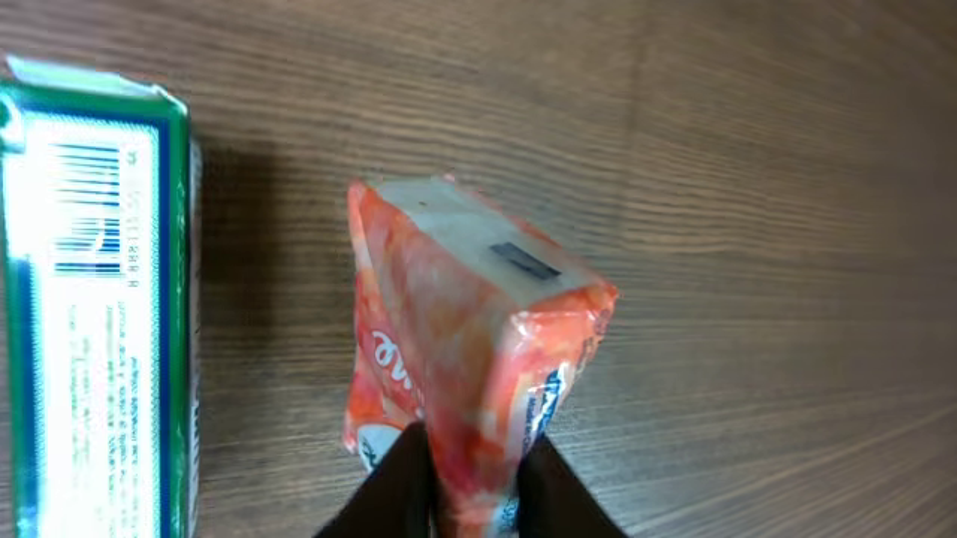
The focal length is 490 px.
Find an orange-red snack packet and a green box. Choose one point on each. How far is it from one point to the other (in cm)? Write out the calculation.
Orange-red snack packet: at (483, 307), depth ≈ 6.8 cm
Green box: at (97, 151), depth ≈ 8.0 cm
Difference in the image plane ≈ 6.9 cm
Depth difference = 8.0 - 6.8 = 1.2 cm
Straight-line distance = √(difference in the image plane² + depth difference²) = √(6.9² + 1.2²) = 7.0 cm
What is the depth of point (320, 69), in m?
0.126
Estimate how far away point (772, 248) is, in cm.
23.4
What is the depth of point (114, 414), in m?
0.086
